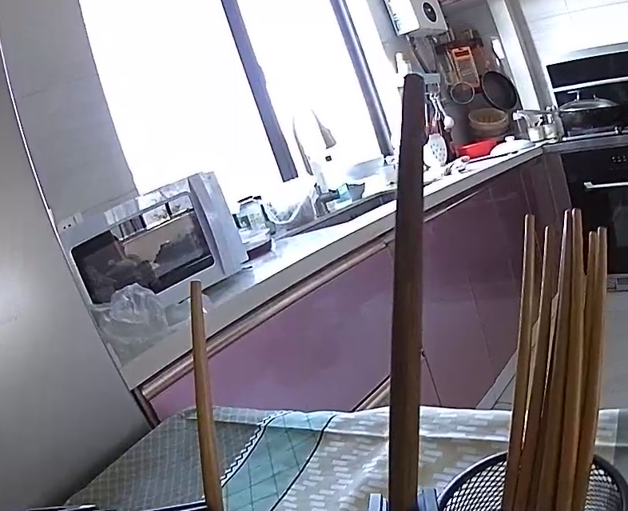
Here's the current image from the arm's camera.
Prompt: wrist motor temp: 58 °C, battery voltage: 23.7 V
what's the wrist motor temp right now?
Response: The wrist motor is at 58 °C.

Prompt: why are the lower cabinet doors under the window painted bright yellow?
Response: They aren't yellow, they're a pinkish purple.

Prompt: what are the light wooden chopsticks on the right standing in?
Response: a black mesh holder

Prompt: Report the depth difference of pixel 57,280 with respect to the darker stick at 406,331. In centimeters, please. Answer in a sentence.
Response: The camera's distance to pixel 57,280 is greater than its distance to the darker stick at 406,331 by 50.5 cm.

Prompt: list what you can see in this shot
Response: Chopsticks, a dark stick, a mesh holder, a patterned cloth, a microwave, a plastic bag, a counter with cabinets, a window, pans and an oven.

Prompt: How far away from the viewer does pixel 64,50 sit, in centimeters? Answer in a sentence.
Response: The camera depth at pixel 64,50 is 126.5 cm.

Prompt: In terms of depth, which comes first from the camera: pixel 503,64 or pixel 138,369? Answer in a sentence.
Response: Of pixel 503,64 and pixel 138,369, the lower depth value goes to pixel 138,369.

